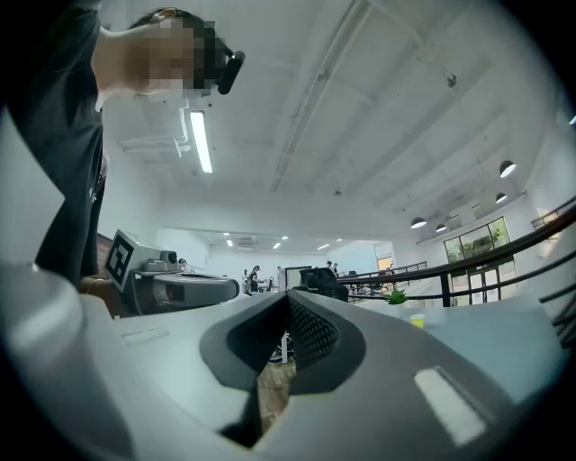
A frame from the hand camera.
Question: depth from camera for point column 387, row 252
Give it in meters. Answer in JSON.
Answer: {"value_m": 5.05}

Question: Work out how far point column 331, row 225 is from the camera's viewpoint. Give it in meters. Answer in JSON.
Answer: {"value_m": 4.14}

Question: Can you tell me whether point column 246, row 188 or point column 341, row 210 is closer to the camera? Answer in JSON.
Answer: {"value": "point column 246, row 188"}

